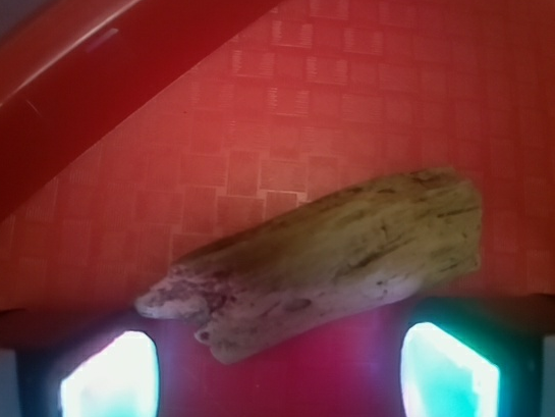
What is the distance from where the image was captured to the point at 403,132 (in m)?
0.100

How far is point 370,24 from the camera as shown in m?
0.103

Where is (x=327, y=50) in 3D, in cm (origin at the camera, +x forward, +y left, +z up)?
(10.1, -1.5, 4.8)

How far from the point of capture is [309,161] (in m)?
0.097

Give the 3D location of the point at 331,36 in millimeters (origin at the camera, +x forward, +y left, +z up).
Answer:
(102, -17, 53)

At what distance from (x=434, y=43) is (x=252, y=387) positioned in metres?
0.114

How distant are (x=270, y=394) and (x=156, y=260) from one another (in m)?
0.046

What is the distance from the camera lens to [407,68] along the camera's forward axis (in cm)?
10.2

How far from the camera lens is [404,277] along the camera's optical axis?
8.5 centimetres

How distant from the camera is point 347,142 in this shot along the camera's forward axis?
0.098m

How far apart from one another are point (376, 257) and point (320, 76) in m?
0.055

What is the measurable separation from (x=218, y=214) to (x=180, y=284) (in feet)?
0.077

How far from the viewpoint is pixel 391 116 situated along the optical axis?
0.329 feet

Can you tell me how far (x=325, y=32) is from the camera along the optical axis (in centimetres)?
10.2

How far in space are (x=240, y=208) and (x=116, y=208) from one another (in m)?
0.035

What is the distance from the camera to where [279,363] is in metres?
0.083

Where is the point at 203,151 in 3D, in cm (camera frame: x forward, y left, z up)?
(9.5, 2.1, 1.6)

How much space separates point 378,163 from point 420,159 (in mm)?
13
